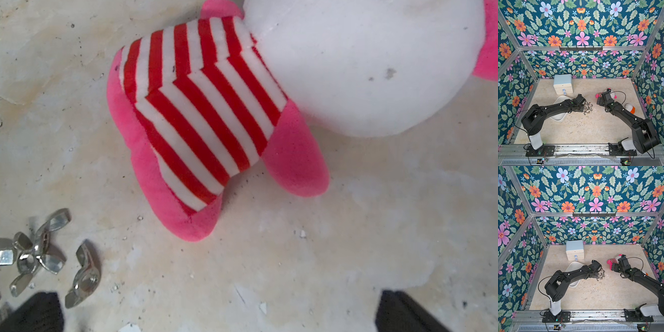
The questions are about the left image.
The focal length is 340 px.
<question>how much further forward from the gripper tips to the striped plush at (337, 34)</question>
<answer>7.9 centimetres ahead.</answer>
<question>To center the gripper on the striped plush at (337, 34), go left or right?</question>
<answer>Should be right.</answer>
